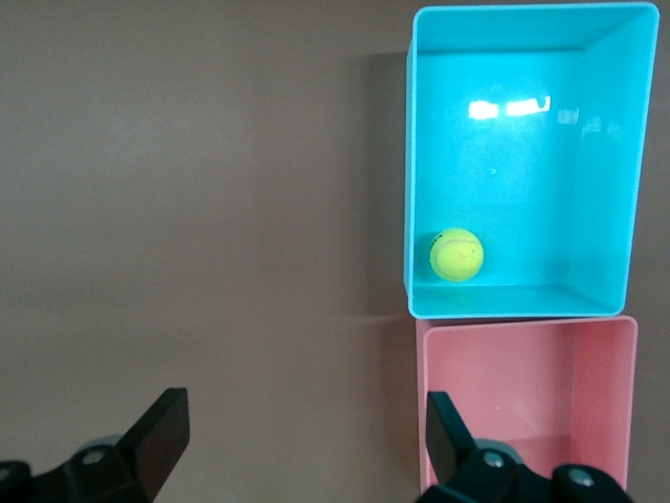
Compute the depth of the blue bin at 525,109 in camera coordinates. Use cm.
~50.4 cm

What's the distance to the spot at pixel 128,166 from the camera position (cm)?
~51.8 cm

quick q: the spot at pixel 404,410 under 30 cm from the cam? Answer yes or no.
No

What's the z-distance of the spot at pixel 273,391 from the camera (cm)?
~57.4 cm

